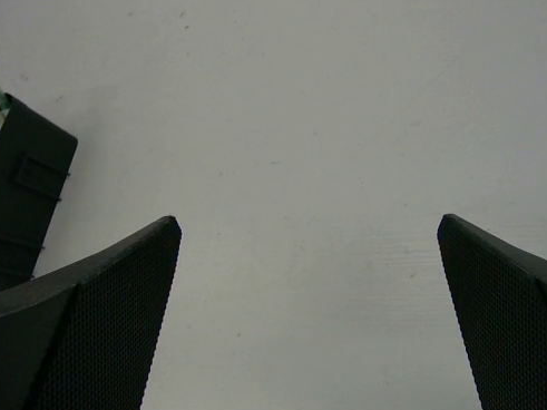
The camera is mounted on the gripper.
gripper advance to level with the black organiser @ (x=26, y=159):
22.4 centimeters
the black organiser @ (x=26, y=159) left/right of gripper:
left
